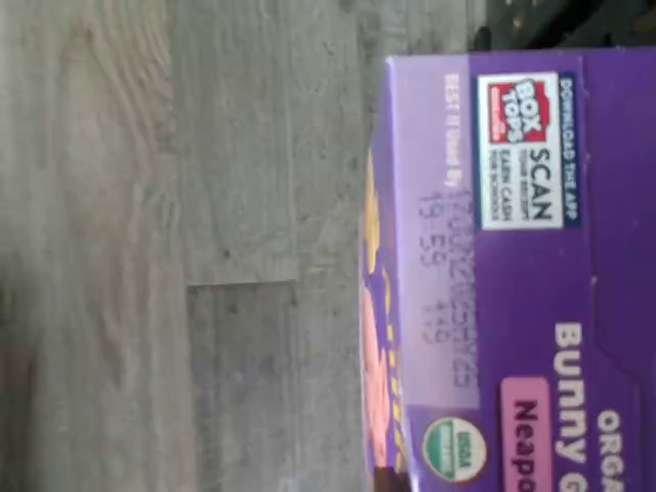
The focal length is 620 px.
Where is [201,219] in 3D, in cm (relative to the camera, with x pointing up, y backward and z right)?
(2.8, -46.7, -10.2)

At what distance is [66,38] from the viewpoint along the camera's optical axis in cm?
46.3

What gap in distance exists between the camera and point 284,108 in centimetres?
47.1

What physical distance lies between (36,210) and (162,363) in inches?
5.76

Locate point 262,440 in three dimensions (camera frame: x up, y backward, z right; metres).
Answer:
(-0.138, -0.467, -0.056)

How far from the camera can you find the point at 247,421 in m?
0.466

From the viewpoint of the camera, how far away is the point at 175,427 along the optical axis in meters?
0.464

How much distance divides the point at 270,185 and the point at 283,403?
0.166 metres

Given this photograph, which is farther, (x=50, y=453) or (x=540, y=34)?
(x=50, y=453)

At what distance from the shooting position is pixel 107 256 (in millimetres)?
463

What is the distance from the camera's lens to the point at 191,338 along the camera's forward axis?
465mm

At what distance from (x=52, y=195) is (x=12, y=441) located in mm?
184

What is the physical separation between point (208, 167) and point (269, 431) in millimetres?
204

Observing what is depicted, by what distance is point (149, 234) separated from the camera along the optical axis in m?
0.465

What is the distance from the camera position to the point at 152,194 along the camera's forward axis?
0.465 meters

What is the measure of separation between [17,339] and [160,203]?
0.144 m

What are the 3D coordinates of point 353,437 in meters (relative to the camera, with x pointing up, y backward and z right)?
(-0.136, -0.470, 0.012)

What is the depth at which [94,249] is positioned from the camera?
0.463 metres

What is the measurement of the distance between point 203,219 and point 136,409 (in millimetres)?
149
